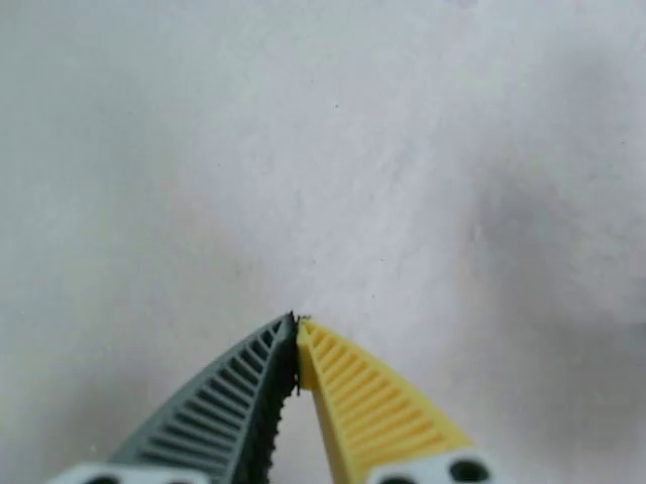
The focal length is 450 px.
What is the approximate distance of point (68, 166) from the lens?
0.722 feet

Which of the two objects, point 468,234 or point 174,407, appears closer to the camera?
point 174,407

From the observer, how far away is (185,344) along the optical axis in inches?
7.52

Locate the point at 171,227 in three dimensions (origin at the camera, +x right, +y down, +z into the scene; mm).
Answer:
(-70, -8, 209)

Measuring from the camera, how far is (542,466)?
173 millimetres

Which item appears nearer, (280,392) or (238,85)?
(280,392)

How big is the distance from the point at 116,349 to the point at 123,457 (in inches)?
4.87

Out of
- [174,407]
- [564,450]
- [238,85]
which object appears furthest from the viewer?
[238,85]

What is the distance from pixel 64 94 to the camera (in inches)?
9.22

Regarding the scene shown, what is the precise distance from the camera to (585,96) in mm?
229

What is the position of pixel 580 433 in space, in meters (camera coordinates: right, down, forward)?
(0.099, 0.073, 0.177)

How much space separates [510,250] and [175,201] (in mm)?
154

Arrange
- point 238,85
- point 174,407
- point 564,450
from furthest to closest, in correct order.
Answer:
1. point 238,85
2. point 564,450
3. point 174,407

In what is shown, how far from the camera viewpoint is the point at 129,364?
0.189 meters

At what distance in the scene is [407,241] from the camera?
0.204 metres

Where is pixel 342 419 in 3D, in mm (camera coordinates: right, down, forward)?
(4, 36, 93)

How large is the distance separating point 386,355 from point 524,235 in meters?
0.082

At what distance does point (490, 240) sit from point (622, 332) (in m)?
0.064

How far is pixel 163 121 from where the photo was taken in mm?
228

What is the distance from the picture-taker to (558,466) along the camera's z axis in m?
0.173

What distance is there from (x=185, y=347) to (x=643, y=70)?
264mm

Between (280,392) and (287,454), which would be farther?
(287,454)
